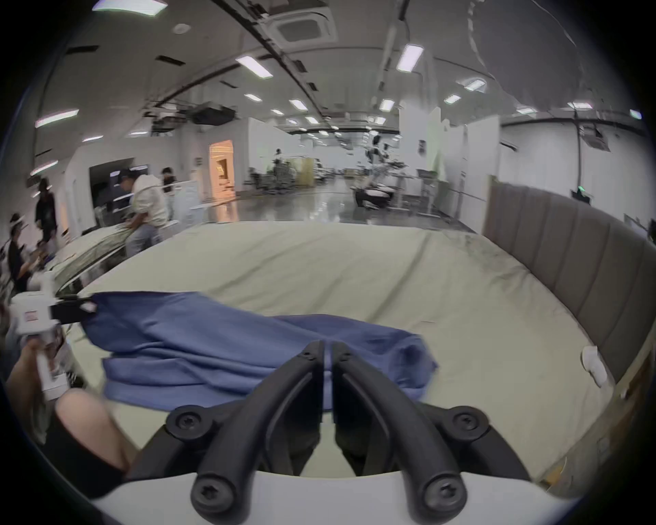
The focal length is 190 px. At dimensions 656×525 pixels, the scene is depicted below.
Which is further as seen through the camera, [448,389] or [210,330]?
[210,330]

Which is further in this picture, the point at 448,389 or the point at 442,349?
the point at 442,349

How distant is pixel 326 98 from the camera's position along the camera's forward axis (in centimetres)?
625.9

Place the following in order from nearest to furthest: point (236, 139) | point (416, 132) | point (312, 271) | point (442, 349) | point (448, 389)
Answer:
point (448, 389)
point (442, 349)
point (312, 271)
point (416, 132)
point (236, 139)

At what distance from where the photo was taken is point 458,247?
0.749m

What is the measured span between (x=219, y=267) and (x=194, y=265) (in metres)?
0.127

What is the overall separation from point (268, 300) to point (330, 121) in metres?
8.737

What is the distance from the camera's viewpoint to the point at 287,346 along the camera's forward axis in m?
0.310

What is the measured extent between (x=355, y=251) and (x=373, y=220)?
8.277ft

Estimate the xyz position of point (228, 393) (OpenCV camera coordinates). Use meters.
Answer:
(-0.147, 0.194, 0.222)

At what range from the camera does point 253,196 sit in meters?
6.184

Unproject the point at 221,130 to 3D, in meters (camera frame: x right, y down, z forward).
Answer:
(-4.134, -5.177, 5.706)

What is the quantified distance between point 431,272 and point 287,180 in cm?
652.6

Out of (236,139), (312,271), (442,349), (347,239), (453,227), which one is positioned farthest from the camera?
(236,139)

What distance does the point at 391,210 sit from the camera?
12.191 feet

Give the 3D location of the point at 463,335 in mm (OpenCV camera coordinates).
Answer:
(278, 149, 319)

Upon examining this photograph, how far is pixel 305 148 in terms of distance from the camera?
713.1cm

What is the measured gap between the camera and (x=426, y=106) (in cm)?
409.2

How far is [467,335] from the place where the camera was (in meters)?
0.319

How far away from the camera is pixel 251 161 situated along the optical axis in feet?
20.506

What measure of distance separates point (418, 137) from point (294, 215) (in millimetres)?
4538

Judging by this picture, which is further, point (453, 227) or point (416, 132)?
point (416, 132)

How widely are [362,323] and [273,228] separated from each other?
0.788 metres
